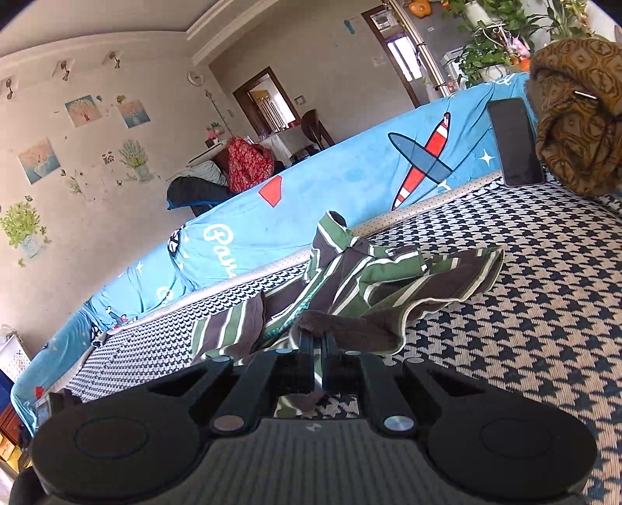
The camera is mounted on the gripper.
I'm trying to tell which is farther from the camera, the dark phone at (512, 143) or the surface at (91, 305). The surface at (91, 305)
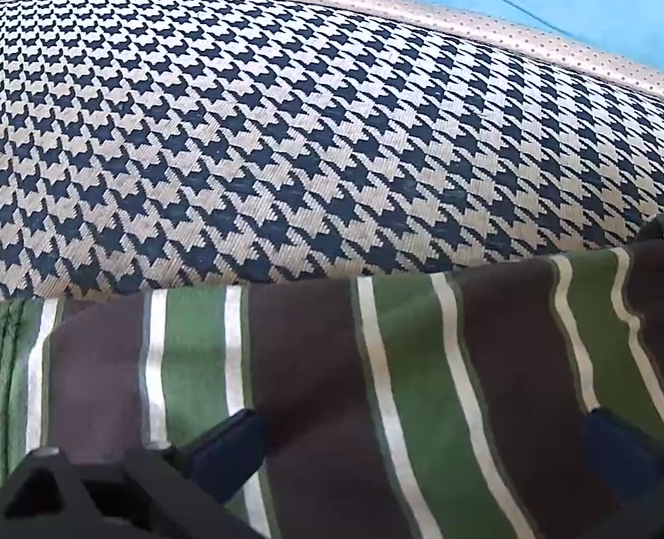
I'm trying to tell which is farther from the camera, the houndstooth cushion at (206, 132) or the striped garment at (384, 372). The houndstooth cushion
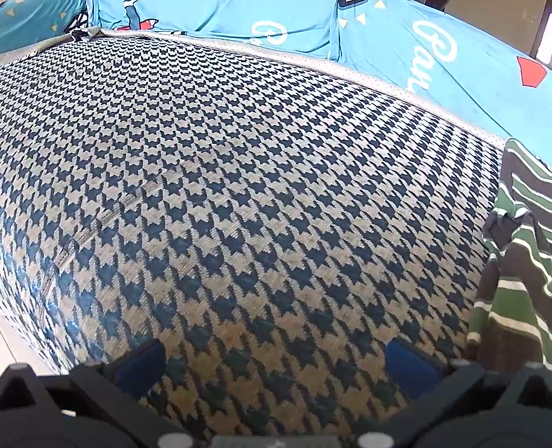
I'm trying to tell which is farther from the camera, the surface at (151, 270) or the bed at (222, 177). The bed at (222, 177)
